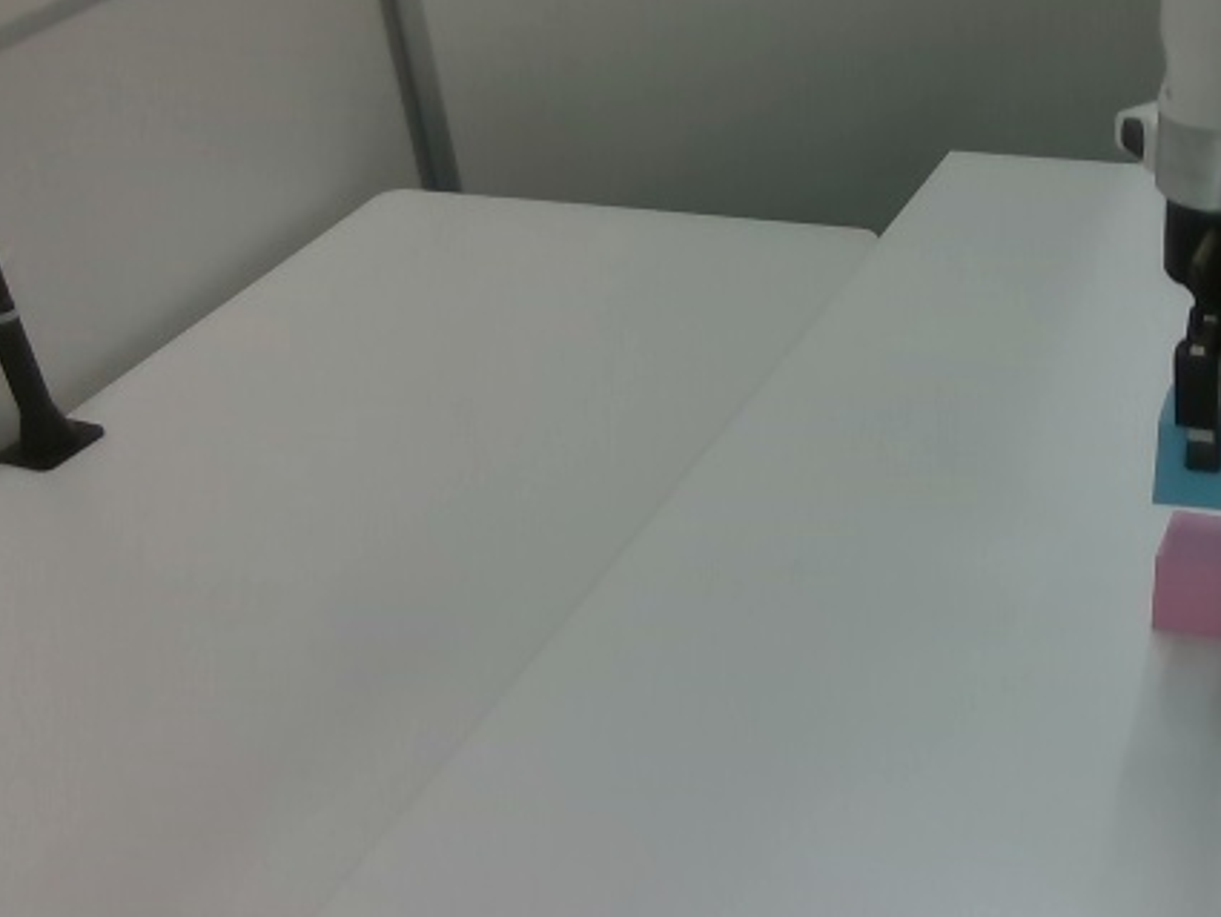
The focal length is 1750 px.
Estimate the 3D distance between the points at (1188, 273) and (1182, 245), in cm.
1.8
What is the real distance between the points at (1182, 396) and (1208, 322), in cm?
4.7
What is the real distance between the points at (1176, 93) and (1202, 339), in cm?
14.4
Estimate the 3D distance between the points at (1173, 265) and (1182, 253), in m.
0.01
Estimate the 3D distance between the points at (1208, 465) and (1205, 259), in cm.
13.9
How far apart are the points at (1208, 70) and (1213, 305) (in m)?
0.14
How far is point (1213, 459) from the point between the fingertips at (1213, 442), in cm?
3.6
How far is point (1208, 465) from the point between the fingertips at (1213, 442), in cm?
4.1
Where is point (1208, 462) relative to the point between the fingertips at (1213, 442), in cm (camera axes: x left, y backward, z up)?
1.2, 3.7, -1.7
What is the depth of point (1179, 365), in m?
1.04
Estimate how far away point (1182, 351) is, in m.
1.04
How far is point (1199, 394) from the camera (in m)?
1.05
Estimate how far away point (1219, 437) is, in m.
1.10
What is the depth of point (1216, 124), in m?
0.97
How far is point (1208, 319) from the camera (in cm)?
105.2
